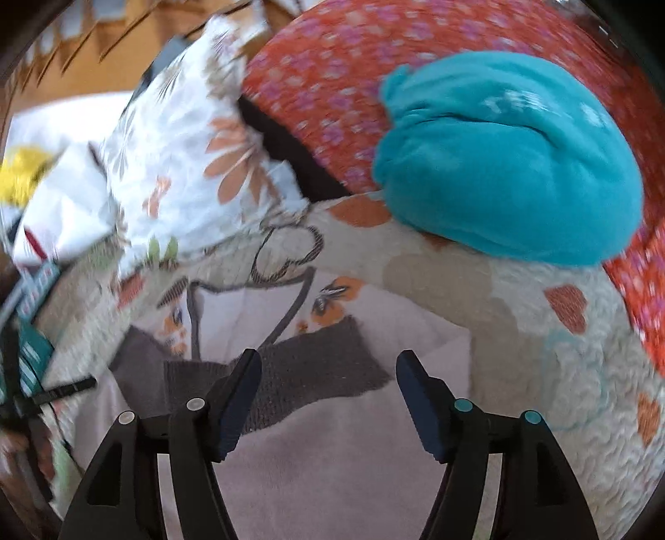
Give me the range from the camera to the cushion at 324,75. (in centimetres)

28.7

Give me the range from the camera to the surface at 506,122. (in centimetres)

15.6

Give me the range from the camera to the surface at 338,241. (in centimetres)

30.9

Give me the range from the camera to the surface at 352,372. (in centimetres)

18.8

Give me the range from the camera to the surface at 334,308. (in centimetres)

24.3

